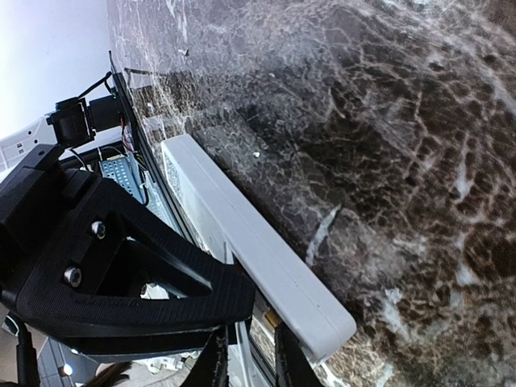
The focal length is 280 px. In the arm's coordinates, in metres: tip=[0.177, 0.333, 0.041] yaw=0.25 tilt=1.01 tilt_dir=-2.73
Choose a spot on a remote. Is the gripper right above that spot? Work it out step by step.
Remote: pixel (242, 226)
Spot straight below the gripper: (314, 297)
Gap right in the picture ≈ -0.035 m
Gap up in the picture ≈ 0.021 m
Picture right, in the arm's axes = (cos(yaw), sin(yaw)) = (cos(0.25), sin(0.25)) = (0.969, 0.247)
Picture up, in the arm's axes = (-sin(yaw), cos(yaw)) = (-0.247, 0.969)
Move = gap right × picture right + gap up × picture up = -0.035 × (0.969, 0.247) + 0.021 × (-0.247, 0.969) = (-0.039, 0.012) m
Goal = tip + move = (0.177, 0.333) + (-0.039, 0.012) = (0.138, 0.345) m
Distance to move = √((-0.039)² + 0.012²) = 0.041 m
Lined up (within 0.02 m)? 0.041 ≥ 0.02, so no
